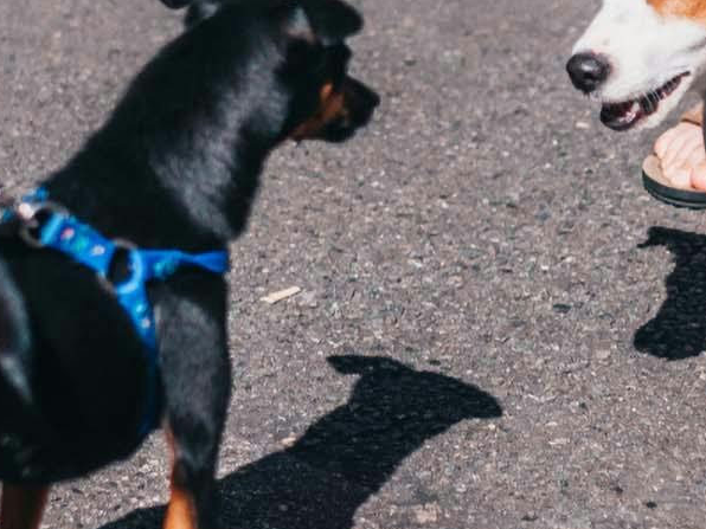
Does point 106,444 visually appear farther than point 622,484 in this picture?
No

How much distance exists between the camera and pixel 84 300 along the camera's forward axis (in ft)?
7.62

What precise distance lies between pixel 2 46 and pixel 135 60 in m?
0.41

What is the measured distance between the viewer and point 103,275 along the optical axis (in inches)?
92.7

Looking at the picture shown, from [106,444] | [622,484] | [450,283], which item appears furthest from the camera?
[450,283]

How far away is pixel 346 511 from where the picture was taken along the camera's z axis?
311 centimetres

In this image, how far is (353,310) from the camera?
3781 millimetres

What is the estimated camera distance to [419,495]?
315cm

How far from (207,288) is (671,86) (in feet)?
3.06

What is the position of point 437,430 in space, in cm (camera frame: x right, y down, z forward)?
(15, 30, 334)

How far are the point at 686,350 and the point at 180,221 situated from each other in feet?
4.75

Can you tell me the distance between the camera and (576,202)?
422 centimetres

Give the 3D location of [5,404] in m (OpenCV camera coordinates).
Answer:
(-0.41, 0.17, 2.23)

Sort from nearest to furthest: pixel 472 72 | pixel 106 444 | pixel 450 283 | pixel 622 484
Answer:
pixel 106 444 → pixel 622 484 → pixel 450 283 → pixel 472 72

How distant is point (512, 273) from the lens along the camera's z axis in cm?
390

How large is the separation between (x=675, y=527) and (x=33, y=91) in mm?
2458

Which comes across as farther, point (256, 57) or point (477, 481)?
point (477, 481)

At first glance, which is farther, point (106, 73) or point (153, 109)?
point (106, 73)

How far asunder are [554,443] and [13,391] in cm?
132

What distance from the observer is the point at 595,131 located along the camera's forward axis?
4.57 metres

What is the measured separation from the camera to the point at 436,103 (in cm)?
476

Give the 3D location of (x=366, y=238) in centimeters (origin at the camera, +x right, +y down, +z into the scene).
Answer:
(3, -6, 408)

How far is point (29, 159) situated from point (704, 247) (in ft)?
5.37
